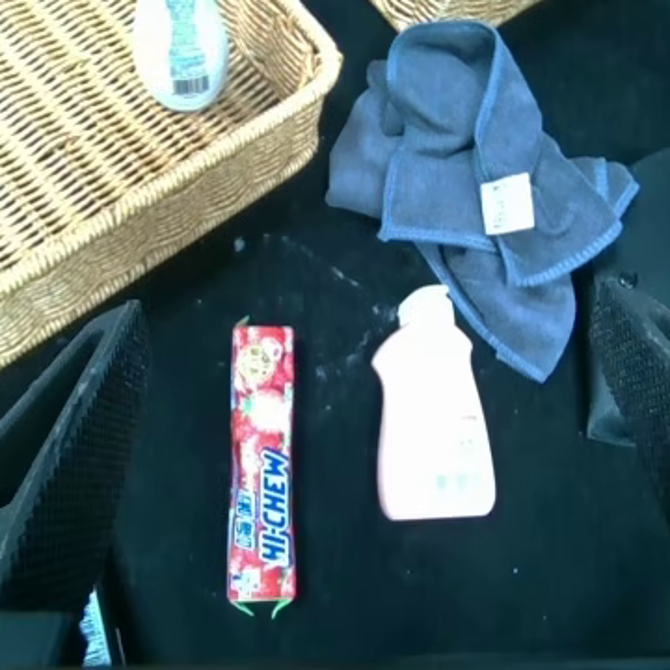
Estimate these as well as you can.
<question>In the real world, how long is the stick?</question>
<answer>125 millimetres</answer>
<question>Would the stick go between two walls 13 millimetres apart?</question>
<answer>No</answer>
<question>Estimate the distance between the camera and the stick.</question>
<answer>275 millimetres</answer>
